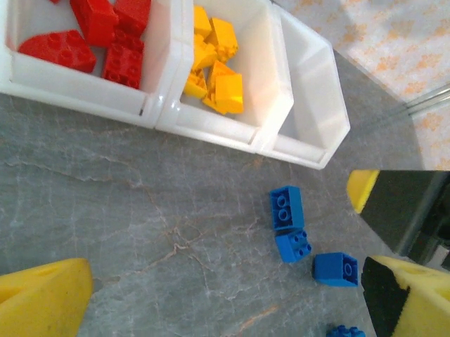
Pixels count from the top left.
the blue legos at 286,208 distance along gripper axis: 204 millimetres
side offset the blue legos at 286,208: right 72 millimetres
